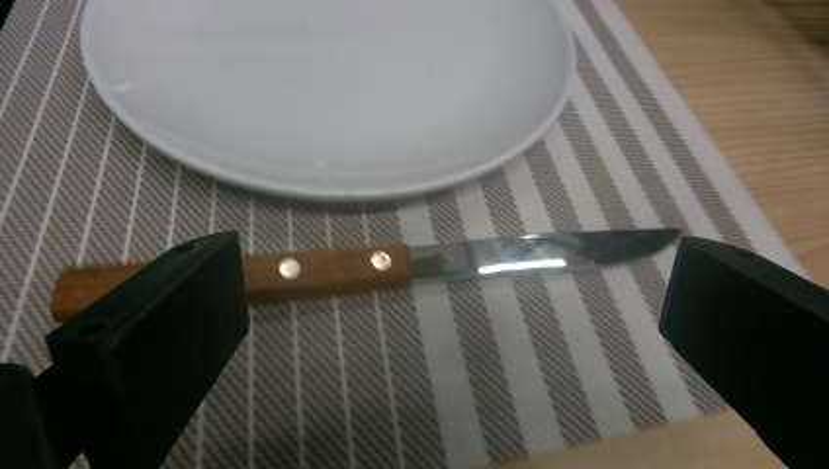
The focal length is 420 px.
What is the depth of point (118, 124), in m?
0.16
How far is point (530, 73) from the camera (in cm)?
18.4
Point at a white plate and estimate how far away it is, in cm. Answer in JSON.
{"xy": [352, 100], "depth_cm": 17.3}
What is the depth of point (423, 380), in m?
0.12
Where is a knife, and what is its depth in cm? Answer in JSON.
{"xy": [321, 272], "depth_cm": 12.4}
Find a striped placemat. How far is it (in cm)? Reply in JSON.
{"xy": [474, 374], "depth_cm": 12.5}
